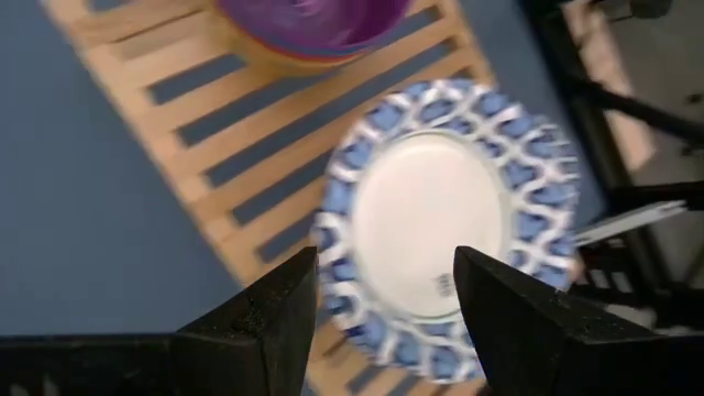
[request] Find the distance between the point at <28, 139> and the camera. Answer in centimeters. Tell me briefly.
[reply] From the lens, the point at <28, 139> is about 26cm away.
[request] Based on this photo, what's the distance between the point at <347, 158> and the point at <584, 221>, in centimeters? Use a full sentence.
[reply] The 3D distance between the point at <347, 158> and the point at <584, 221> comes to 62cm.
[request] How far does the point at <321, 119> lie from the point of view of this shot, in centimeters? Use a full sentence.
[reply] The range from the camera to the point at <321, 119> is 24cm.
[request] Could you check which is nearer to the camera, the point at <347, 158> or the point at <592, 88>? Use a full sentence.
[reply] For the point at <347, 158> versus the point at <592, 88>, closer to the camera is the point at <347, 158>.
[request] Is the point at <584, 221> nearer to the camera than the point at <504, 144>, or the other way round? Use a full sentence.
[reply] Out of the point at <504, 144> and the point at <584, 221>, closest to the camera is the point at <504, 144>.
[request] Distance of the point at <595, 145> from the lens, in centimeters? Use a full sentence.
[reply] The camera's distance to the point at <595, 145> comes out to 64cm.
